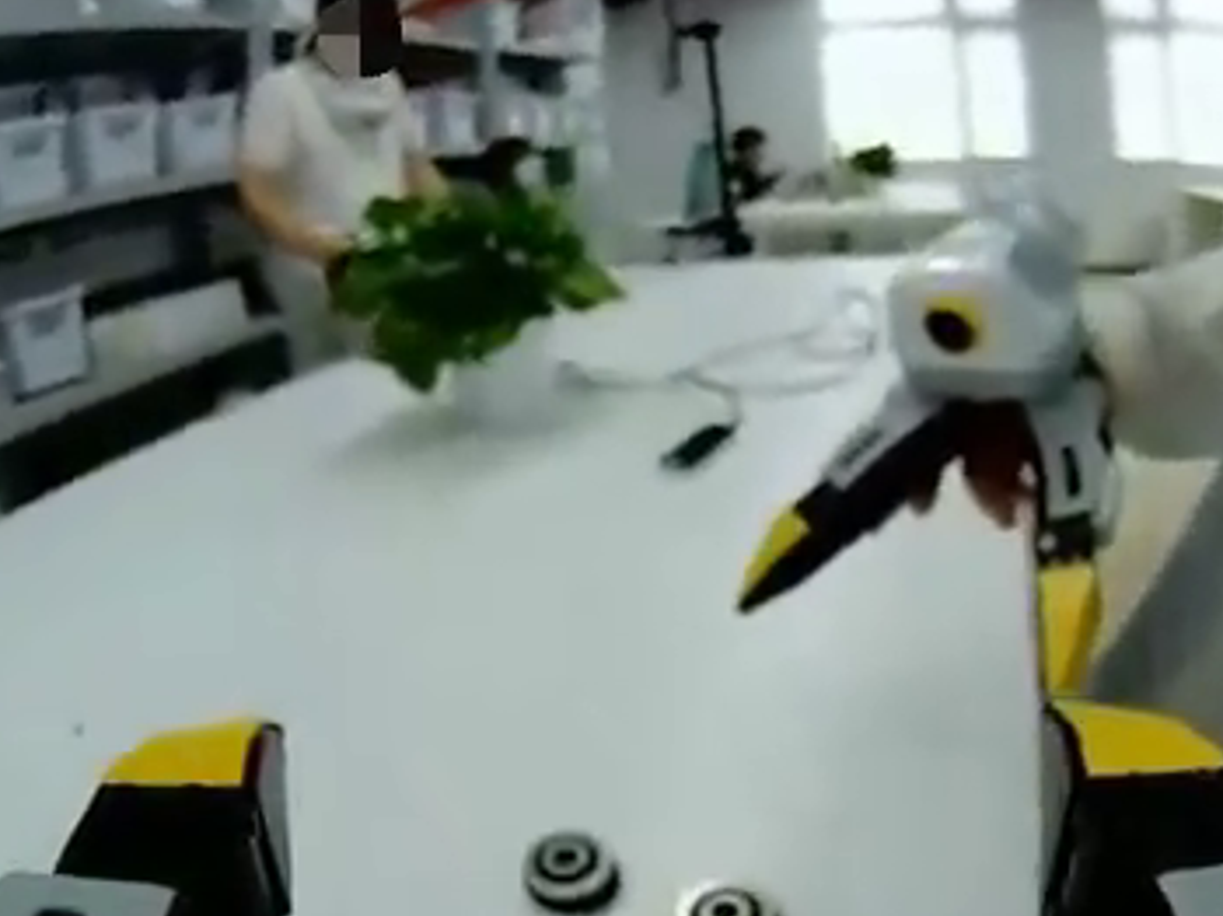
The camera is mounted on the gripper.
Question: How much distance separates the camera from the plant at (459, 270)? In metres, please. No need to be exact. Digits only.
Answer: 0.82

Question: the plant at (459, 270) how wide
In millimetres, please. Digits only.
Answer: 284

